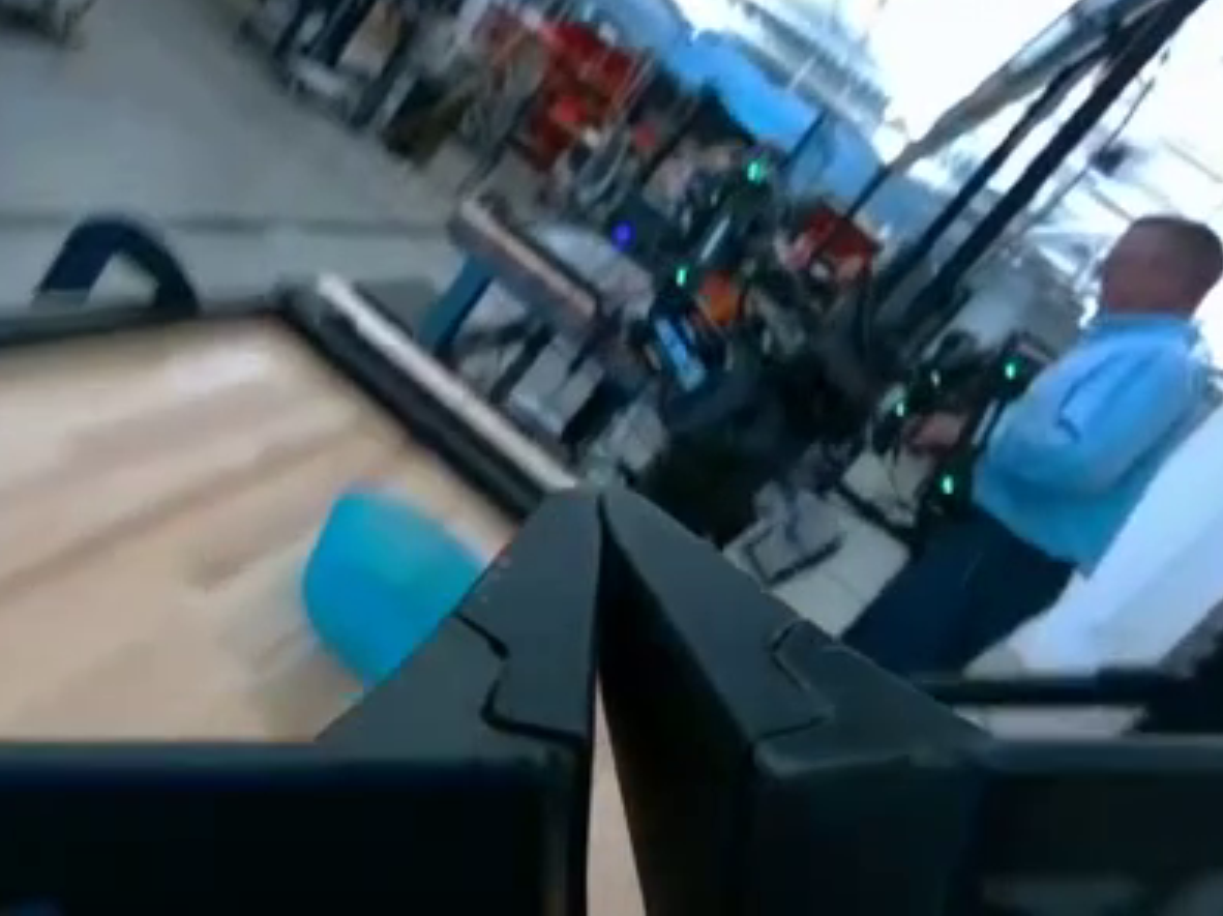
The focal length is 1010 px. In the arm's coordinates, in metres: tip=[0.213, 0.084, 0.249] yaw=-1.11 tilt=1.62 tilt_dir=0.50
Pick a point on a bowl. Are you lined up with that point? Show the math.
Bowl: pixel (389, 575)
Spot straight below the gripper: below the picture
Error right in the picture: about 0.052 m
Error up in the picture: about 0.376 m
Picture right, in the arm's axes = (cos(yaw), sin(yaw)) = (cos(-1.11), sin(-1.11)) = (0.445, -0.896)
Picture up, in the arm's axes = (-sin(yaw), cos(yaw)) = (0.896, 0.445)
Move = error right * picture right + error up * picture up = 0.052 * (0.445, -0.896) + 0.376 * (0.896, 0.445) = (0.360, 0.121) m
New position = tip + move = (0.213, 0.084) + (0.360, 0.121) = (0.573, 0.205) m
Length of the move = sqrt(0.360^2 + 0.121^2) = 0.380 m
Lined up (within 0.02 m)? 0.380 >= 0.02, so no
